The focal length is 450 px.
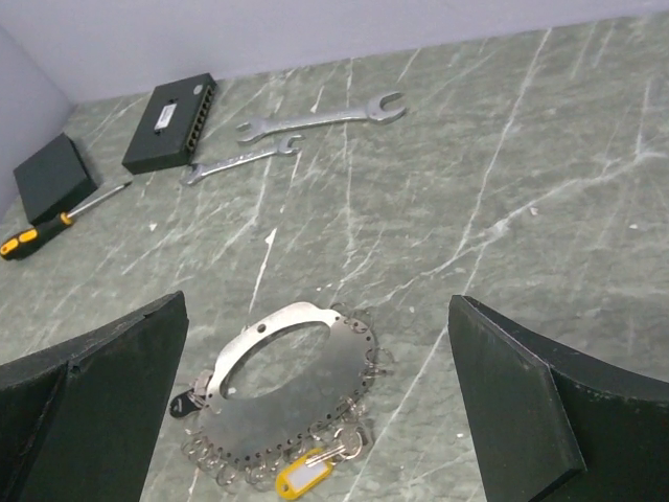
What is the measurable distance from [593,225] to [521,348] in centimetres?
33.7

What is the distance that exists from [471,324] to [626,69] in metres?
0.458

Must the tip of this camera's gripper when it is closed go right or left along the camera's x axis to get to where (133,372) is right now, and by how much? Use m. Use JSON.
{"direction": "left", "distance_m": 0.043}

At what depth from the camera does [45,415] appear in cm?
7.7

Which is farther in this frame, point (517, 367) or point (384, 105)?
point (384, 105)

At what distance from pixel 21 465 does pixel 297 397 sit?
1.082 ft

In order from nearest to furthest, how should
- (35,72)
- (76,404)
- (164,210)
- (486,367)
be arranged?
(76,404) < (486,367) < (164,210) < (35,72)

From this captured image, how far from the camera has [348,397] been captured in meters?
0.372

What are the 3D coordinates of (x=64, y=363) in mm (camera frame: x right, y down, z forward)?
(-53, 22, 89)

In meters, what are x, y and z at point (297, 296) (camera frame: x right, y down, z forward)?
(-0.036, 0.044, 0.440)

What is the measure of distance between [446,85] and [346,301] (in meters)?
0.284

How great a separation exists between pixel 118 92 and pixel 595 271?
78.1 centimetres

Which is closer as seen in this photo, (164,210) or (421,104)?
(421,104)

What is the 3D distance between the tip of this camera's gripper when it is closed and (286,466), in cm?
26.2

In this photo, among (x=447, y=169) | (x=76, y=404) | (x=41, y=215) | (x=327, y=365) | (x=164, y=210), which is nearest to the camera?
(x=76, y=404)

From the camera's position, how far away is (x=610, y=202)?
0.381 meters

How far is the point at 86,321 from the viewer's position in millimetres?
523

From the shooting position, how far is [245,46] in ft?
2.105

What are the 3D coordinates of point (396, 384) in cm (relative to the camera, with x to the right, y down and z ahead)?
(5.0, 10.7, 36.4)

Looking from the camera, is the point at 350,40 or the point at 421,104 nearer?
the point at 421,104

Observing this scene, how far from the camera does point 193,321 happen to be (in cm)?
46.8

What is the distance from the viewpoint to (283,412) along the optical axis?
38.4 centimetres

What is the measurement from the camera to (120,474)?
0.102m

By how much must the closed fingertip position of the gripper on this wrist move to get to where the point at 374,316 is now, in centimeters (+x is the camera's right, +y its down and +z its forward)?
(4.1, 4.0, 25.2)

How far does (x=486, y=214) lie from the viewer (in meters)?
0.415

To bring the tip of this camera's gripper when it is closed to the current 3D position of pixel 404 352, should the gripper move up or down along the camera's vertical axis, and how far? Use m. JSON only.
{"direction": "down", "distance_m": 0.066}

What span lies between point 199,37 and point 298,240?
37.4 cm
